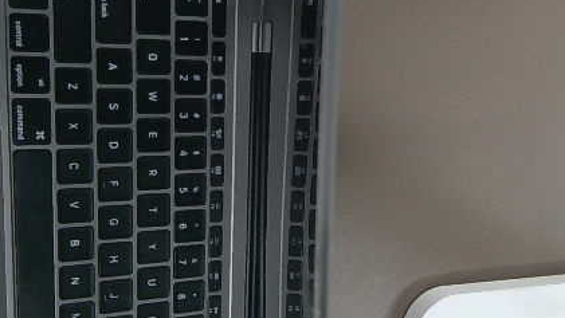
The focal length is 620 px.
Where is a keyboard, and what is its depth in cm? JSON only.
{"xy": [120, 67], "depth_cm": 29.4}
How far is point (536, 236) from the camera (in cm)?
40.3
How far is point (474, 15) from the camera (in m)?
0.365
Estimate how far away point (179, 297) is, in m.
0.320
